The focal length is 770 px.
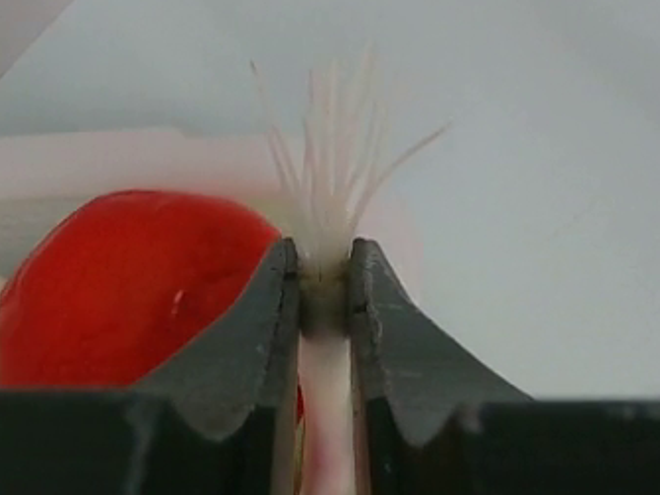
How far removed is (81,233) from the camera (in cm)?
17.0

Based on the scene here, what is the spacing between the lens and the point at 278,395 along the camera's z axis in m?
0.096

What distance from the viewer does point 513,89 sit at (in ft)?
0.898

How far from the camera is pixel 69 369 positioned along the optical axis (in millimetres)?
161

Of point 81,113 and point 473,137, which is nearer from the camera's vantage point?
point 473,137

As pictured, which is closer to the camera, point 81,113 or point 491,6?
point 491,6

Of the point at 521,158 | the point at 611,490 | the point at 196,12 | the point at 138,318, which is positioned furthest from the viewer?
the point at 196,12

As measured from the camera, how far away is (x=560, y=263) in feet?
0.894

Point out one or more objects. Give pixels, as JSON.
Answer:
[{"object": "light food", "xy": [333, 154]}]

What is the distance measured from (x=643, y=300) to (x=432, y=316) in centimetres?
7.3

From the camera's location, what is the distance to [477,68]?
10.89 inches

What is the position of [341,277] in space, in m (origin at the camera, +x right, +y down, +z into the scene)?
(0.002, 0.005, 0.140)

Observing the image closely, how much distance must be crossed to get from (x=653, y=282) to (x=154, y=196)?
176 mm

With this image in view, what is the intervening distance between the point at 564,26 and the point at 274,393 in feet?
0.725

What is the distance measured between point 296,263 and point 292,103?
0.559 feet

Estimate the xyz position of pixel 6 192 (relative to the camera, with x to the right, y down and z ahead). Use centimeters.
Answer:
(-9.1, -1.6, 21.6)

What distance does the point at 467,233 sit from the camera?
0.918 ft

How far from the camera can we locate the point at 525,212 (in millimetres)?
275
